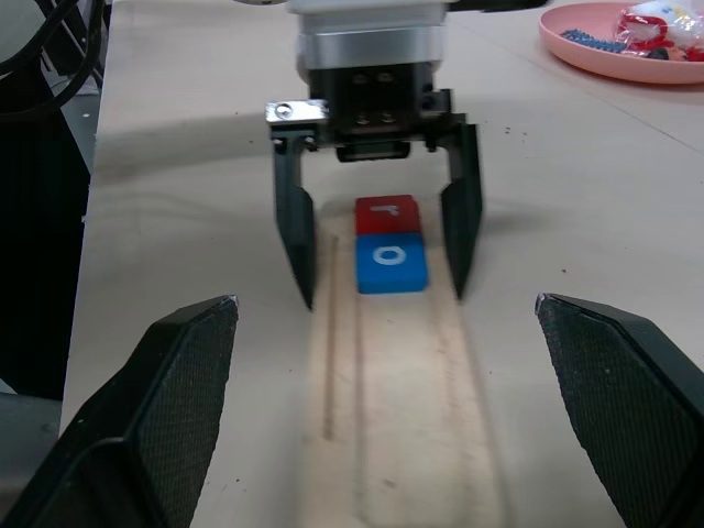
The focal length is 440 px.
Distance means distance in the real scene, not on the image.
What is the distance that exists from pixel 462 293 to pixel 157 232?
0.533 ft

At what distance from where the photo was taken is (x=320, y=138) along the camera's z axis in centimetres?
18.8

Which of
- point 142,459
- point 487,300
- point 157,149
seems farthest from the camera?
point 157,149

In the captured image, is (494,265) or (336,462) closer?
(336,462)

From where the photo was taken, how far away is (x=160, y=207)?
252 millimetres

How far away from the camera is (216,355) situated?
0.09 m

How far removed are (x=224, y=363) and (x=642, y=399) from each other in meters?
0.07

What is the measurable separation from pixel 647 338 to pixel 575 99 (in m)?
0.34

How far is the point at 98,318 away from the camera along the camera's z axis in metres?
0.19

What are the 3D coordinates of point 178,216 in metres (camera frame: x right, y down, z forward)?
(-0.095, -0.026, 0.246)

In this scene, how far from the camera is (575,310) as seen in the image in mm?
85

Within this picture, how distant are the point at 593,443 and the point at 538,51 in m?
0.45

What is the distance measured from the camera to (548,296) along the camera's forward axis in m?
0.10

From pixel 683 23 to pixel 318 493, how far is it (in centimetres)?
51.2

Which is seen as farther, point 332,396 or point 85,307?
point 85,307

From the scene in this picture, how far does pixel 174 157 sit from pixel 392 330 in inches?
8.03

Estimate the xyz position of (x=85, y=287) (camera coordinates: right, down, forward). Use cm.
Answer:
(-12.6, 1.2, 20.9)

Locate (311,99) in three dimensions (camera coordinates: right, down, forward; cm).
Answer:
(-1.5, -6.8, 18.2)

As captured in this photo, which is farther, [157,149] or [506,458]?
[157,149]

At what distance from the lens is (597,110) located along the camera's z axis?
1.087 ft

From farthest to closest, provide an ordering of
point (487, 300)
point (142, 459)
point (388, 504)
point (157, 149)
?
point (157, 149)
point (487, 300)
point (388, 504)
point (142, 459)

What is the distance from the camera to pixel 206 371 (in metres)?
0.08

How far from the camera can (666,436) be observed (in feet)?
0.20
